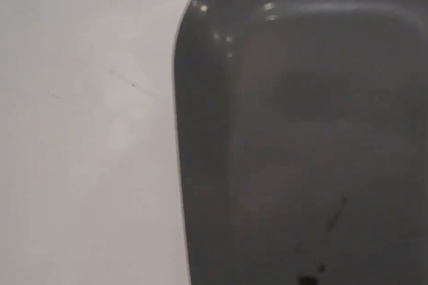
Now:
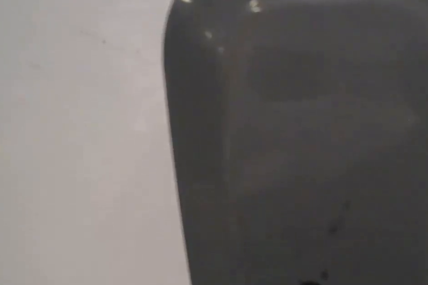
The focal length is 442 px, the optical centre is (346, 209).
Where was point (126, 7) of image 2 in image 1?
[162, 57]
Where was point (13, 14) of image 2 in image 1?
[40, 43]
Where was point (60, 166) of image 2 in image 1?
[68, 195]
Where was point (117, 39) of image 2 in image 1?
[148, 85]
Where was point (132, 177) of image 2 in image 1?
[143, 215]
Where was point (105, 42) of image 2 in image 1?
[135, 86]
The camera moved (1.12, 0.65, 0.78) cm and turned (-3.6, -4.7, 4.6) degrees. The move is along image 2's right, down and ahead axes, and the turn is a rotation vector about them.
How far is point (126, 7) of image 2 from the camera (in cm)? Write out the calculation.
In image 1: (162, 57)
Lens distortion: too large to triangulate
Depth by eye: about 9.3 cm
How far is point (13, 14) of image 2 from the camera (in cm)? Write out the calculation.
In image 1: (40, 43)
Lens distortion: too large to triangulate
Depth by eye: about 10.1 cm
